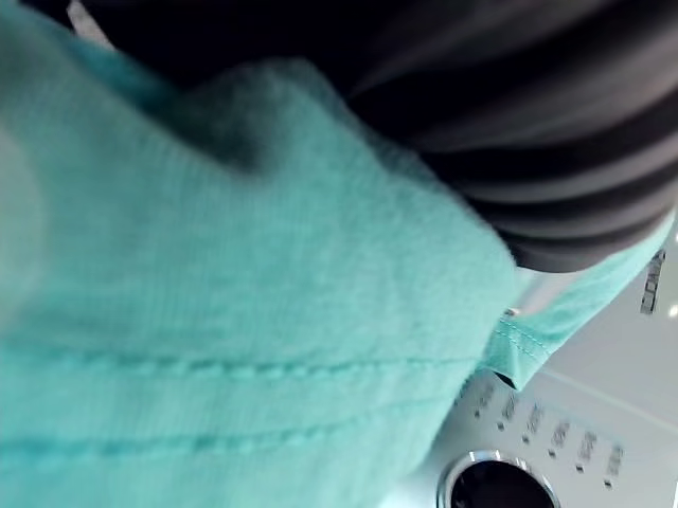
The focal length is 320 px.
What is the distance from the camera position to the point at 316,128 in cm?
7.1

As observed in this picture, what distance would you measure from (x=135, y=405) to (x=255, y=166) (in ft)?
0.172

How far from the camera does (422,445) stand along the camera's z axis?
83 millimetres

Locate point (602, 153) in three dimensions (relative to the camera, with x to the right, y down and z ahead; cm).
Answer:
(5.4, -2.3, 6.7)

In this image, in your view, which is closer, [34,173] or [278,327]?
[34,173]

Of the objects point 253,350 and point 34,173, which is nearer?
point 34,173

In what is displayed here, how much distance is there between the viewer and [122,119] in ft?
0.180

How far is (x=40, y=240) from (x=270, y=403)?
0.055 meters

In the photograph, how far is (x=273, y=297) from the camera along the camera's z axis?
0.238 feet

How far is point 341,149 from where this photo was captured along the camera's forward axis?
0.243 feet

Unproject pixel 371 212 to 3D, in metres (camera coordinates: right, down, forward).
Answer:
(0.006, -0.012, 0.077)

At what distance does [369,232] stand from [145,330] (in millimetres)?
51

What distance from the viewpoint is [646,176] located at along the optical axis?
0.230 ft

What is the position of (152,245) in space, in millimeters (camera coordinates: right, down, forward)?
(-36, -4, 60)

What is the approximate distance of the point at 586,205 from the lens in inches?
3.00

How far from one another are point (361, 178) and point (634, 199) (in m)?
0.063

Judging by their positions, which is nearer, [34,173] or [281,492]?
[34,173]

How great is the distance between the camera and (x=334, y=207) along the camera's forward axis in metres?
0.073

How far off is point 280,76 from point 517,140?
5.2 centimetres

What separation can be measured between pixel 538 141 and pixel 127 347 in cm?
9.3

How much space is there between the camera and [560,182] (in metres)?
0.072
